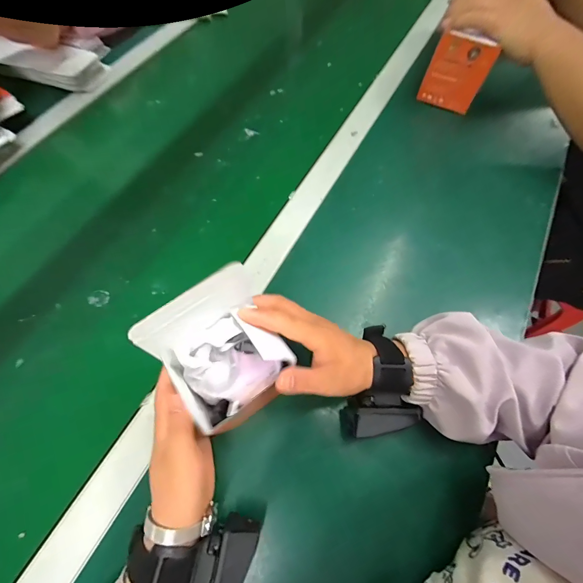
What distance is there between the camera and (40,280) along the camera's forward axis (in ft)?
1.25

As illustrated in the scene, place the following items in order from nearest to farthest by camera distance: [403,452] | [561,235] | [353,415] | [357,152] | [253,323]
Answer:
[253,323], [353,415], [403,452], [357,152], [561,235]

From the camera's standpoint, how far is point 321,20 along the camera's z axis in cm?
66.9

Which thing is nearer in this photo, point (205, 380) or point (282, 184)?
point (205, 380)

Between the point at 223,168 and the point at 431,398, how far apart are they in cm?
41.7

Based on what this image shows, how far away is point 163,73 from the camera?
1.818 feet

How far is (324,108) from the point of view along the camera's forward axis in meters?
0.53

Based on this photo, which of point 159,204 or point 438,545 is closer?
point 438,545

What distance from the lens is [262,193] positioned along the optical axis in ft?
1.47

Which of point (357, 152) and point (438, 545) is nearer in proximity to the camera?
point (438, 545)

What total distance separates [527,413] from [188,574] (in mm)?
301

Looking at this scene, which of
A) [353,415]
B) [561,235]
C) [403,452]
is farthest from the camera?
[561,235]

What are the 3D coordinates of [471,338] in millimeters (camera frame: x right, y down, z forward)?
(160, 42, 269)

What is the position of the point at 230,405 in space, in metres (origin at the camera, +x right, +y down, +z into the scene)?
(-0.050, 0.094, 0.250)

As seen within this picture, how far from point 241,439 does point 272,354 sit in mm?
148

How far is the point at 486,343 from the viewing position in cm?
26.6

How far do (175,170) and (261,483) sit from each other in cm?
43.3

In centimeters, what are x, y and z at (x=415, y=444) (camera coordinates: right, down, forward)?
(13.1, 16.1, 31.9)

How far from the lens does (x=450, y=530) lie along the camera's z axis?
291mm

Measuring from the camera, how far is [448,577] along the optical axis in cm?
23.1

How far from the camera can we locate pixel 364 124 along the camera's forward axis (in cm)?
50.9

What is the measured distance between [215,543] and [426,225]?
1.650 ft

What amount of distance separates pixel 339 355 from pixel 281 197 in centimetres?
27.5
